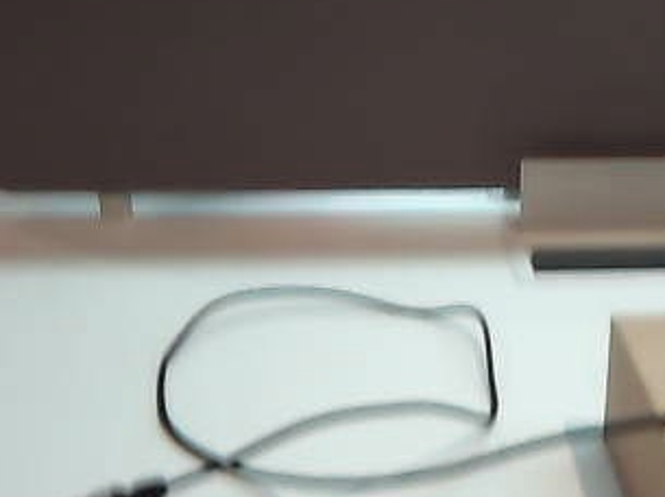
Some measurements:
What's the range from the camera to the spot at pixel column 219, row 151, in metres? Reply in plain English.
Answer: The spot at pixel column 219, row 151 is at a depth of 0.789 metres.
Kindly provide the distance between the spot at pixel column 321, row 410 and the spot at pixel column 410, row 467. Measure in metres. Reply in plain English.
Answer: In the real scene, the spot at pixel column 321, row 410 and the spot at pixel column 410, row 467 are separated by 0.072 metres, point to point.
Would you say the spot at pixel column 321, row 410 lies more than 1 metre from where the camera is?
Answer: no
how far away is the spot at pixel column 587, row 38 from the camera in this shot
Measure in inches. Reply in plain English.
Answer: Measured from the camera, the spot at pixel column 587, row 38 is 28.7 inches away.
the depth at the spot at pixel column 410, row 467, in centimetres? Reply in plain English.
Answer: From the viewpoint of this photo, the spot at pixel column 410, row 467 is 45.6 centimetres away.
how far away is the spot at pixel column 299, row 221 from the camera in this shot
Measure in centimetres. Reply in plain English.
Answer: The z-distance from the camera to the spot at pixel column 299, row 221 is 80.3 centimetres.
